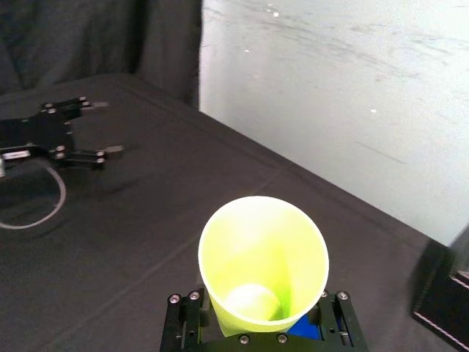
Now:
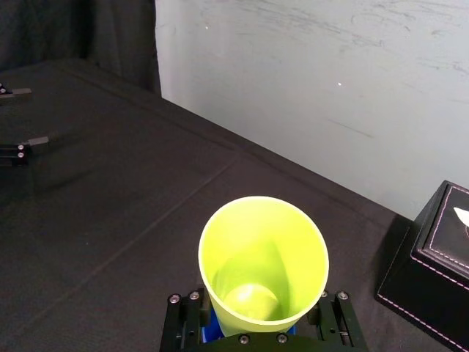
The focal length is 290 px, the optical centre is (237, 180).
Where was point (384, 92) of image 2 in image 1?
[417, 121]
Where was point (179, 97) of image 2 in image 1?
[213, 112]
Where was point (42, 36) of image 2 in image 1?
[100, 53]
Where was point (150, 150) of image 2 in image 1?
[197, 163]
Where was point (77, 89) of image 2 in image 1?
[128, 101]
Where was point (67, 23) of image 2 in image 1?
[121, 42]
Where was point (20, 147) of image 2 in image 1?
[100, 154]
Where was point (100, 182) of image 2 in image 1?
[153, 189]
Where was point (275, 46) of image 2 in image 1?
[313, 72]
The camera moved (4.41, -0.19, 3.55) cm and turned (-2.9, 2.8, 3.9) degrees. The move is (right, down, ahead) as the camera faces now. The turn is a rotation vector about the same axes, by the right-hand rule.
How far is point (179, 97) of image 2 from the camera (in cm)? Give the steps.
Same point in image 1: (213, 112)
Lens distortion: small
With the camera's turn undone = (213, 112) rotated by (2.9, -2.8, -3.9) degrees = (193, 98)
Parallax in x = 193 - 179 = 14 px
Pixels from centre = 193 - 237 = -44 px
Depth = (focal length * move right - pixels from centre * move ahead) / parallax = (290 * 4.41 - (-44) * 3.55) / 14 = (1278.9 - (-156.2)) / 14 = 1435.1 / 14 = 102.5 cm
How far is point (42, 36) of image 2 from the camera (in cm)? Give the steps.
Same point in image 1: (100, 53)
Lens distortion: small
With the camera's turn undone = (100, 53) rotated by (2.9, -2.8, -3.9) degrees = (69, 42)
Parallax in x = 69 - 42 = 27 px
Pixels from centre = 69 - 237 = -168 px
Depth = (focal length * move right - pixels from centre * move ahead) / parallax = (290 * 4.41 - (-168) * 3.55) / 27 = (1278.9 - (-596.4)) / 27 = 1875.3 / 27 = 69.5 cm
